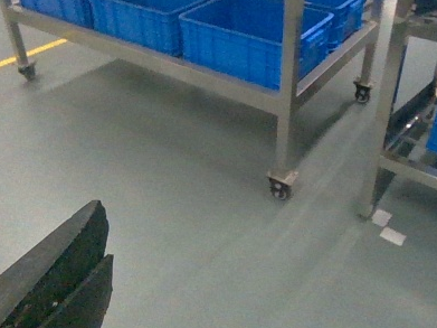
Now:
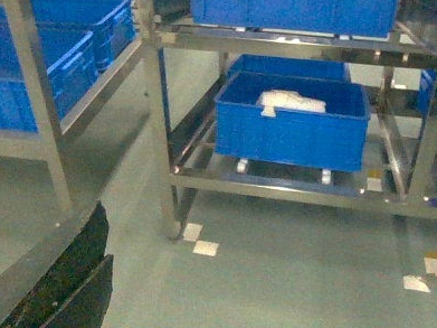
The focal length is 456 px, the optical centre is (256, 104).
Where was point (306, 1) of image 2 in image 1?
out of view
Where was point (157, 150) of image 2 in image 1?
[370, 133]
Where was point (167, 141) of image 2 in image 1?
[387, 124]
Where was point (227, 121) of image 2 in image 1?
out of view
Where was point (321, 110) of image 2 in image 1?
out of view
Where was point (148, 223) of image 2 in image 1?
[341, 197]
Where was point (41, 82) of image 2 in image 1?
[296, 47]
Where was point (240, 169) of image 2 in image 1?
out of view
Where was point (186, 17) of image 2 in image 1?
out of view
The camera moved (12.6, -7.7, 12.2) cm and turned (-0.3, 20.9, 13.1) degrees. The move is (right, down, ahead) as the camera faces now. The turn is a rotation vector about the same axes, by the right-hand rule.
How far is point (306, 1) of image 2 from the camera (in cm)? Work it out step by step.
In image 1: out of view, so can't triangulate
Depth by eye ≈ 98.3 cm
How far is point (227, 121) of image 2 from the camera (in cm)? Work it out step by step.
In image 1: out of view, so can't triangulate
Depth by eye ≈ 124.8 cm
